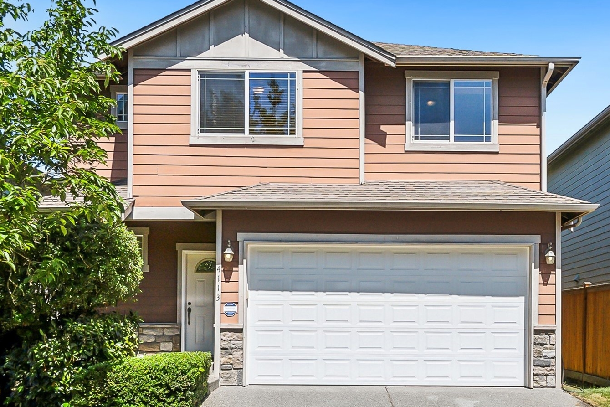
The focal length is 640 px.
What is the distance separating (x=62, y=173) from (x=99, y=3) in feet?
7.92

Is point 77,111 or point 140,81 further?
point 140,81

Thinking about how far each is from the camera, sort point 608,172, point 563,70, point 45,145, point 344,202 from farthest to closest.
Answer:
point 608,172, point 563,70, point 344,202, point 45,145

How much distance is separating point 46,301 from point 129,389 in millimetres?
1474

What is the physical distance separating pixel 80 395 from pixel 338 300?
399 centimetres

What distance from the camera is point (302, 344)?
9.87 metres

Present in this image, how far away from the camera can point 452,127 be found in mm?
11490

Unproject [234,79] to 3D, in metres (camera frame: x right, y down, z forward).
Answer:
(-1.22, -2.15, 11.19)

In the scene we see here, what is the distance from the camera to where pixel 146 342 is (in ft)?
37.6

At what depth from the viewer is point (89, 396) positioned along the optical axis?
7.80m

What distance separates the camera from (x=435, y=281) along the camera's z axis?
994cm

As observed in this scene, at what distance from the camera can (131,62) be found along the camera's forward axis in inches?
442

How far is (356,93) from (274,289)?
3.77 metres

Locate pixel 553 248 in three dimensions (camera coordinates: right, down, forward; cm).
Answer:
(382, 69, 985)

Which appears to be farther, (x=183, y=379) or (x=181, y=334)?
(x=181, y=334)

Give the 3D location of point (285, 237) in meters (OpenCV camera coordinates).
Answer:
(-0.30, 0.52, 9.96)

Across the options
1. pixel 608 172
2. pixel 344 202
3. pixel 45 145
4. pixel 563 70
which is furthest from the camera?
pixel 608 172

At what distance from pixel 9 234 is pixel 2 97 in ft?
5.04

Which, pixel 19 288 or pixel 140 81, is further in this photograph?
pixel 140 81

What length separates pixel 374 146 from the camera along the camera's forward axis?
38.1 feet

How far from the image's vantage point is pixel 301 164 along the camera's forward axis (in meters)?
11.2

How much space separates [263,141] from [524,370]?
560 cm

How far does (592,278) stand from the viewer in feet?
54.7
